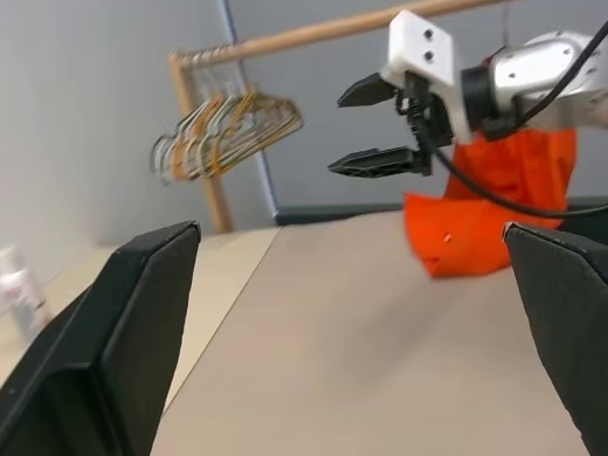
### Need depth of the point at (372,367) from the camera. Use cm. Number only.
41.0

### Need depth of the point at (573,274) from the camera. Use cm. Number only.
7.7

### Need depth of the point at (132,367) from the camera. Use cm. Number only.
6.9

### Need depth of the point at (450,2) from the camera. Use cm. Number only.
61.4

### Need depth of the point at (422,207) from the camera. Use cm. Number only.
70.3

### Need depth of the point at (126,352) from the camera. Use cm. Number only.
6.7

